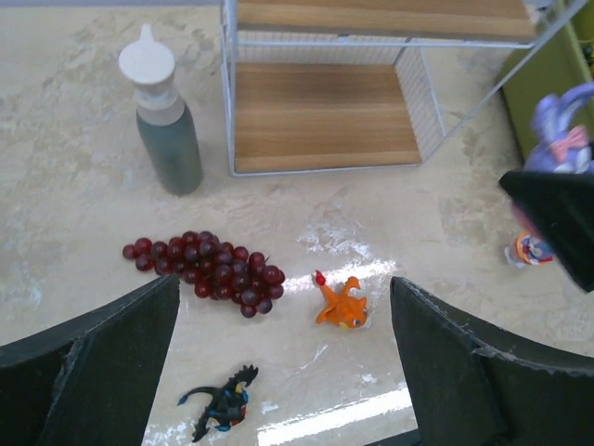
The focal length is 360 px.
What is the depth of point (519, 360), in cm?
6.8
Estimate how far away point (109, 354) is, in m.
0.092
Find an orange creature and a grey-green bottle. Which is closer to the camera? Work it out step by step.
Orange creature: pixel (345, 310), depth ≈ 43.0 cm
Grey-green bottle: pixel (147, 62), depth ≈ 31.5 cm
Depths: 31.5 < 43.0
Closer: grey-green bottle
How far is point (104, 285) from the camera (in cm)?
44.2
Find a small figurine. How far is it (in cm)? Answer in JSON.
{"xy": [225, 409], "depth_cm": 37.3}
